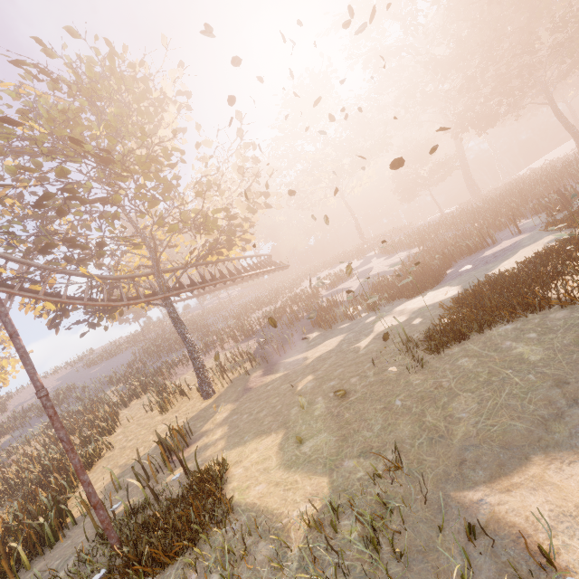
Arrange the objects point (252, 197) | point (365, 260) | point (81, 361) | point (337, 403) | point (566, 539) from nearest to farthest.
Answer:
point (566, 539) → point (337, 403) → point (252, 197) → point (365, 260) → point (81, 361)

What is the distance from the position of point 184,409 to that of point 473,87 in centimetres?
4421

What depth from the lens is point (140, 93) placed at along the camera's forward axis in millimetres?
15500

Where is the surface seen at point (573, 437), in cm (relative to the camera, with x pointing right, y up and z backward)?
(361, -188, -369)

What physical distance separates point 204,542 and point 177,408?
13673mm

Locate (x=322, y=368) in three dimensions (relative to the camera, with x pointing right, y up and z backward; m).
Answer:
(1.31, -3.14, -11.47)

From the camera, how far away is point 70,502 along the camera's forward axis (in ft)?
39.9

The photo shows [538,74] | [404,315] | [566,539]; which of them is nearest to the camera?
[566,539]

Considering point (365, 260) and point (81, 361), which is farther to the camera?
point (81, 361)

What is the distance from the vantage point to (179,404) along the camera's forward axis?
1781 cm

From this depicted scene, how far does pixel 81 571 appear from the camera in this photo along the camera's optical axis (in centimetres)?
611

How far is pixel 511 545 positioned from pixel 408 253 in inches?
1122

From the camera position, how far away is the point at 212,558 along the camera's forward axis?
4.48 metres

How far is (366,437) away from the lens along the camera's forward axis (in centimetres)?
578

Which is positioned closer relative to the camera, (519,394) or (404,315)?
(519,394)

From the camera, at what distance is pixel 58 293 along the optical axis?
14.6m

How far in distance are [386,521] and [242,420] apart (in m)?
7.88

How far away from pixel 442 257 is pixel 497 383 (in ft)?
53.8

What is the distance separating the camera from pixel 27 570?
7.99m

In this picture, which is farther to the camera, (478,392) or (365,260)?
(365,260)

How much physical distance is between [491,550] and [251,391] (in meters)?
12.3

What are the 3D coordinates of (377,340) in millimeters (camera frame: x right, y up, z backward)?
(3387, -1963, -11117)

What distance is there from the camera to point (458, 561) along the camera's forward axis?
10.5ft
